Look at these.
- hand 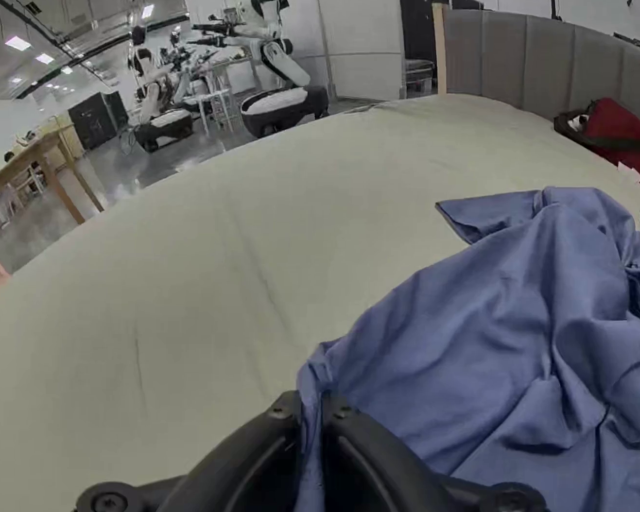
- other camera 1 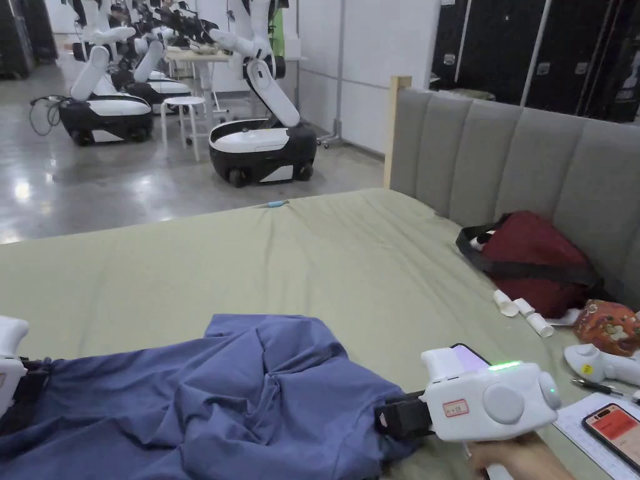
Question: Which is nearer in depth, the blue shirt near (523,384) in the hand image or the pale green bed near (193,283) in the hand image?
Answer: the blue shirt

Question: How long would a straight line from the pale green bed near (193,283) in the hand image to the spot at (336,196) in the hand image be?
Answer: approx. 0.213 m

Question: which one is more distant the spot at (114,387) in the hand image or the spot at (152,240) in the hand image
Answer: the spot at (152,240) in the hand image

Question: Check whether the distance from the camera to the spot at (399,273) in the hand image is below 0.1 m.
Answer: no

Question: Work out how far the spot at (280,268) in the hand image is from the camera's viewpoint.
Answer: approx. 0.277 m

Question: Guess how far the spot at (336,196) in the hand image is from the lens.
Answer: approx. 0.368 m

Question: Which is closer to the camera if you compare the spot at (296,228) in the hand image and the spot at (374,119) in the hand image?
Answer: the spot at (296,228) in the hand image

